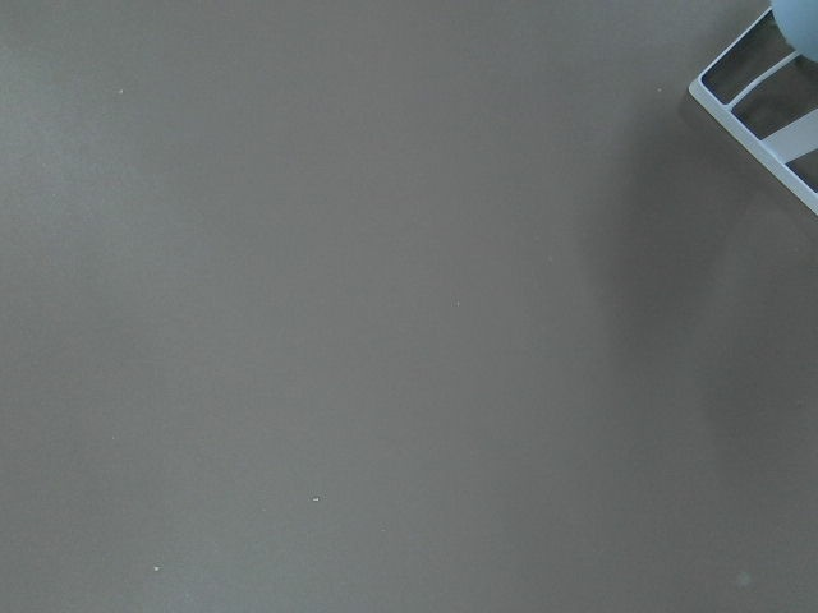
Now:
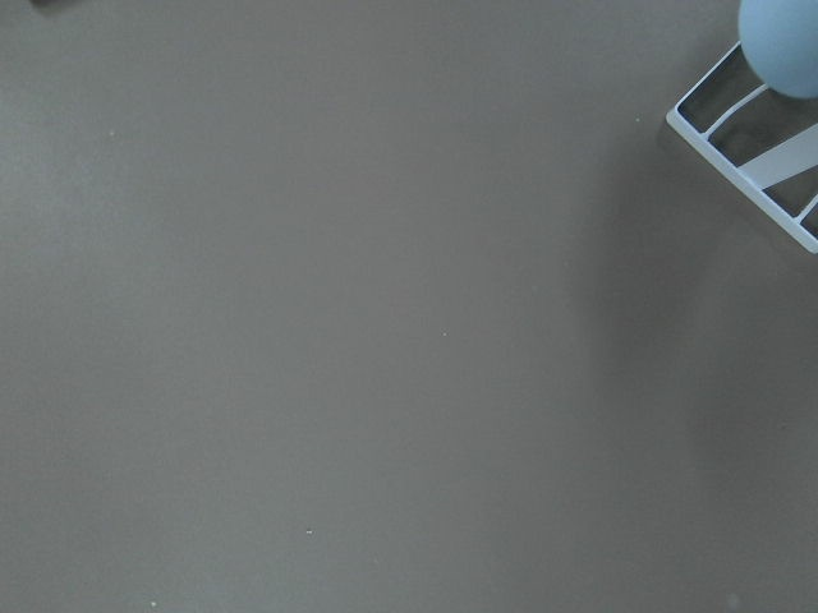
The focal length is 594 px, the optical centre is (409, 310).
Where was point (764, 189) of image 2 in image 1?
[787, 163]
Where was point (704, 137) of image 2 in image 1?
[728, 108]
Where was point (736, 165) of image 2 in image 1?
[759, 137]
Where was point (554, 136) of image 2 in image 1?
[573, 103]
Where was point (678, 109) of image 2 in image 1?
[701, 79]
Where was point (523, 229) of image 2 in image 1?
[540, 198]
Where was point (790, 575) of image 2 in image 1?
[802, 554]
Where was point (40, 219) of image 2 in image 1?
[46, 177]
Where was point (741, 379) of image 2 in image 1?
[758, 356]
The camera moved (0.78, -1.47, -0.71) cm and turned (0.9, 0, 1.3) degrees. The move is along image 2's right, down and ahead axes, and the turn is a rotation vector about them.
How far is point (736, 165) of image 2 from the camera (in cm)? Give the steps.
In image 1: (759, 137)
Lens distortion: small
With the camera's turn undone = (759, 137) rotated by (-0.9, 0, -1.3) degrees = (754, 139)
Shift in y = 139 - 165 = -26 px
Pixels from centre = 139 - 310 = -171 px
Depth = (focal length * move down - pixels from centre * move ahead) / shift = (594 * (-1.47) - (-171) * (-0.71)) / (-26) = (-873.18 - 121.41) / (-26) = -994.59 / (-26) = 38.3 cm
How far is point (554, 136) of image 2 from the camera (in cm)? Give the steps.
In image 1: (573, 103)
Lens distortion: small
With the camera's turn undone = (573, 103) rotated by (-0.9, 0, -1.3) degrees = (568, 110)
Shift in y = 110 - 136 = -26 px
Pixels from centre = 110 - 310 = -200 px
Depth = (focal length * move down - pixels from centre * move ahead) / shift = (594 * (-1.47) - (-200) * (-0.71)) / (-26) = (-873.18 - 142) / (-26) = -1015.18 / (-26) = 39.0 cm
